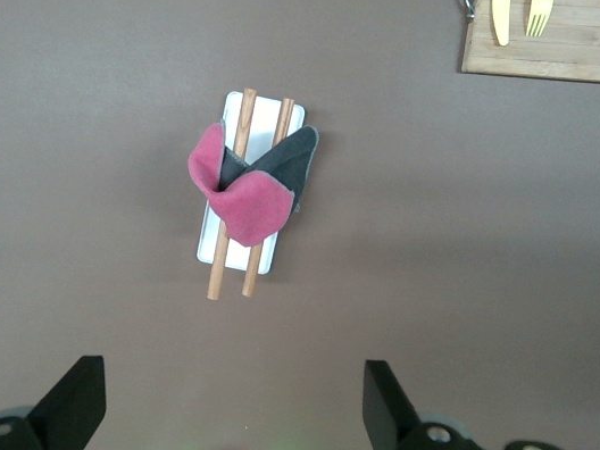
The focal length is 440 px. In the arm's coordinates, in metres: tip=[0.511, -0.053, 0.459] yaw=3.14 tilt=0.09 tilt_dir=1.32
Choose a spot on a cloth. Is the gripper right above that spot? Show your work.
Cloth: pixel (255, 197)
Going straight down, the gripper lands at: (259, 223)
Offset right in the picture: about -0.003 m
Offset up in the picture: about 0.032 m
Picture right, in the arm's axes = (cos(yaw), sin(yaw)) = (cos(3.14), sin(3.14)) = (-1.000, 0.002)
Picture up, in the arm's axes = (-sin(yaw), cos(yaw)) = (-0.002, -1.000)
Move = offset right * picture right + offset up * picture up = -0.003 * (-1.000, 0.002) + 0.032 * (-0.002, -1.000) = (0.003, -0.032) m
New position = tip + move = (0.511, -0.053) + (0.003, -0.032) = (0.514, -0.085) m
Distance to move = sqrt(0.003^2 + (-0.032)^2) = 0.032 m
Lined up (within 0.02 m)? 0.032 >= 0.02, so no
